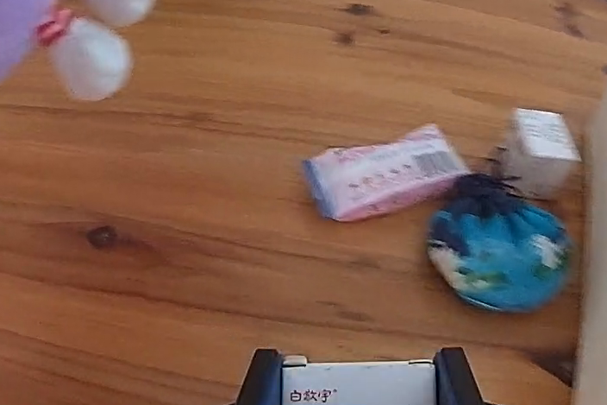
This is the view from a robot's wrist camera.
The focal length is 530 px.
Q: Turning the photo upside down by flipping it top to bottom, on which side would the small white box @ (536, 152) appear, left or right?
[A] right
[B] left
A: [A] right
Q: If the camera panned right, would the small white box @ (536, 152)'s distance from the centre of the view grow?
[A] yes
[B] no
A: [B] no
